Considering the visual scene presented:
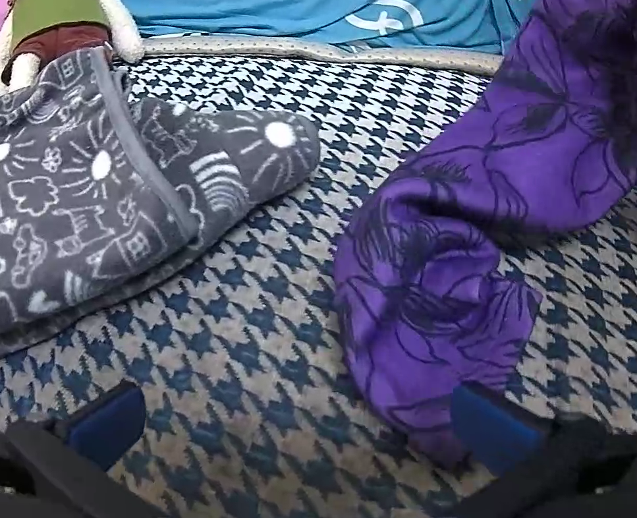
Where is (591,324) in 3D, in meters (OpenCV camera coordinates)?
(0.145, 0.034, 0.231)

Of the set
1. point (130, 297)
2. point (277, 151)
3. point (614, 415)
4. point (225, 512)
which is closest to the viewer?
point (225, 512)

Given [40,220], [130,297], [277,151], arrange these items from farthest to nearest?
[277,151]
[130,297]
[40,220]

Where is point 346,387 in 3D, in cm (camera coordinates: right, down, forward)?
(1.2, 5.7, 21.4)

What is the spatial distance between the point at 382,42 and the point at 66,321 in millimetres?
388

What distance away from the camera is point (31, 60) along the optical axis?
1.227 feet

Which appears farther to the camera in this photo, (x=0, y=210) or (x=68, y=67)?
(x=68, y=67)

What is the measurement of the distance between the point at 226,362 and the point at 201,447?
0.04m

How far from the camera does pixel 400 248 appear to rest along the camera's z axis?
21.4 centimetres

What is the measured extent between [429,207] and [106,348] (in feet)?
0.56

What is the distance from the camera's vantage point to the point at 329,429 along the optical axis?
0.20 metres

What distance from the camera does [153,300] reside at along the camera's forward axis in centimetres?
25.4

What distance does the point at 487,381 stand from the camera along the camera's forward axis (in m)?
0.21

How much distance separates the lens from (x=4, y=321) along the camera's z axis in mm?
191

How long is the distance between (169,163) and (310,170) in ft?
0.28

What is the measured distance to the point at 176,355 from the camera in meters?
0.23

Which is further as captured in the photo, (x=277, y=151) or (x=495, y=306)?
(x=277, y=151)

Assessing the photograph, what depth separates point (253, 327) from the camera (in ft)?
0.77

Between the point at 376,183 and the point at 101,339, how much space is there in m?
0.19

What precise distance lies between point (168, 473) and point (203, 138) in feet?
0.58

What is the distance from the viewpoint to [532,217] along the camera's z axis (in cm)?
23.7

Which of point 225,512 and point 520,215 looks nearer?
point 225,512

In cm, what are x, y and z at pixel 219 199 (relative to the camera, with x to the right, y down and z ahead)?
(-5.3, -3.2, 26.0)
